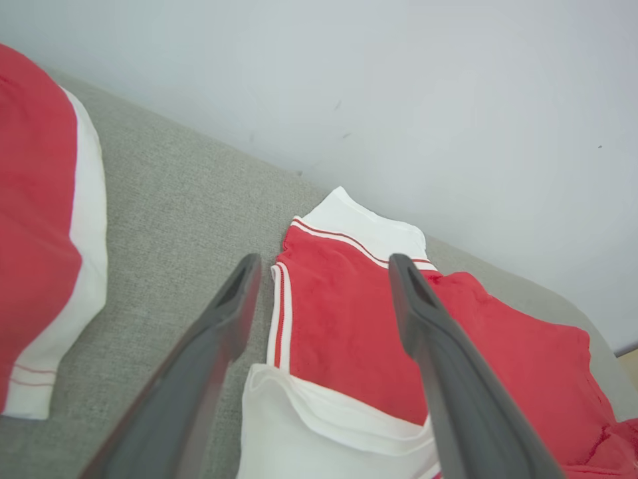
Distance of the spot at pixel (50, 128) from the lens (inches)? A rough figure will do. Digits only.

7

Based on this photo, what's the distance between the spot at pixel (533, 187) and the spot at pixel (616, 435) (inches)? A rough figure will do. Digits only.

15

Measure the straight-line distance from the spot at pixel (279, 273) to the spot at pixel (379, 119). Use inches. A rough figure will do. Digits only.

13

From the camera, how far is the spot at pixel (533, 187) (inches)? A rough figure will do. Digits only.

21

Say the depth of the spot at pixel (279, 273). Use inches. A rough figure will do. Digits only.

8

